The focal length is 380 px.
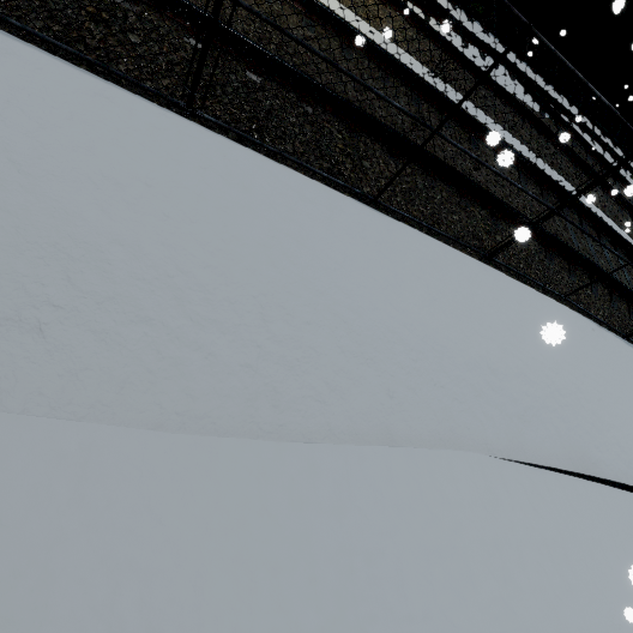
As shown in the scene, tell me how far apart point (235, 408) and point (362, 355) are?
1193 mm

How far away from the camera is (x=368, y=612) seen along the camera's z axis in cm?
223

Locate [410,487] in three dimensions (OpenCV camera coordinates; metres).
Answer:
(0.70, 1.27, 2.78)

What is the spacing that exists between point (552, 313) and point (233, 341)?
513 centimetres

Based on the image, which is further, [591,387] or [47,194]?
[591,387]

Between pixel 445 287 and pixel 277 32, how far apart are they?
3.87m

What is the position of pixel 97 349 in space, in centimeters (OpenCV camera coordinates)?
(-134, 21, 246)

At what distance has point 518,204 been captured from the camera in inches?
265

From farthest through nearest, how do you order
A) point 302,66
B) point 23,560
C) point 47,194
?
point 302,66, point 47,194, point 23,560

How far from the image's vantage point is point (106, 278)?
8.45ft

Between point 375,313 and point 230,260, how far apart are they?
1.43 metres

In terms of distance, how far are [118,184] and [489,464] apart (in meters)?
3.80

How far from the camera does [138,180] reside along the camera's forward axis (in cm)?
307

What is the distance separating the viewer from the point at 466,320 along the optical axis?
174 inches

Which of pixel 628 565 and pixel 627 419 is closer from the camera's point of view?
pixel 628 565

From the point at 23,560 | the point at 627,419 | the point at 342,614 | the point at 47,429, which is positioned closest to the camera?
the point at 23,560

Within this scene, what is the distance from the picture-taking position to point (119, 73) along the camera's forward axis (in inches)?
133

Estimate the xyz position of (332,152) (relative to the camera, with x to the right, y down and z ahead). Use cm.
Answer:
(20, -187, 445)

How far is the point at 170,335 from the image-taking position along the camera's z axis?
266 cm

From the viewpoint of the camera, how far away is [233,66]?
4.14 metres

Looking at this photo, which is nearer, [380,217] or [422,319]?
[422,319]

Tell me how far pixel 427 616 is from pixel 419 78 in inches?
280

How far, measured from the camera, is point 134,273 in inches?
106
